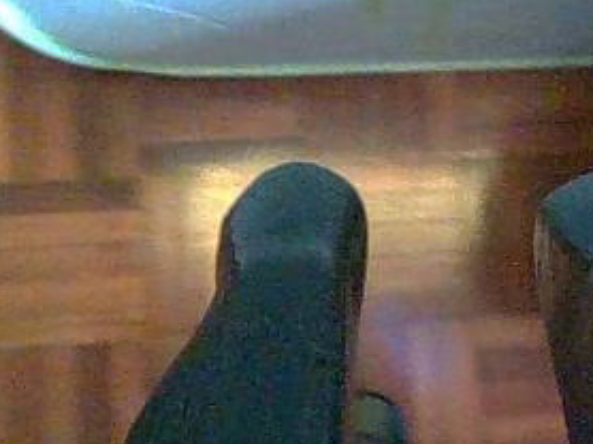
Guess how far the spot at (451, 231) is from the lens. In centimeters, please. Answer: 67.0 cm
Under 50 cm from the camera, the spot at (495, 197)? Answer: no
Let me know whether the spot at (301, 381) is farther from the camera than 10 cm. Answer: no
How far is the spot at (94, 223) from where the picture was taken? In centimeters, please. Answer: 67.6 cm
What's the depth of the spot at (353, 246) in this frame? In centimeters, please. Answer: 9.1 cm
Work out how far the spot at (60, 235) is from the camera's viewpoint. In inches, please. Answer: 26.6 in
